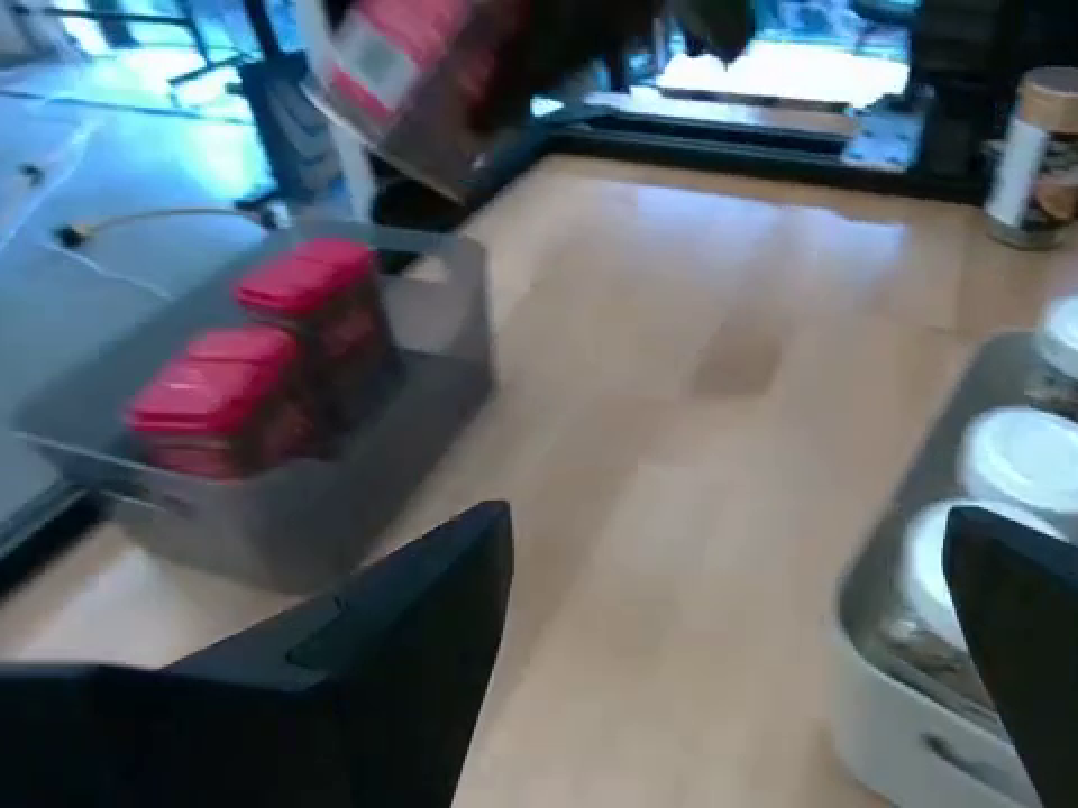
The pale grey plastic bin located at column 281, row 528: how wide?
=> 20.1 centimeters.
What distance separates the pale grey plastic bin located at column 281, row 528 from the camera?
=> 29.3 centimeters.
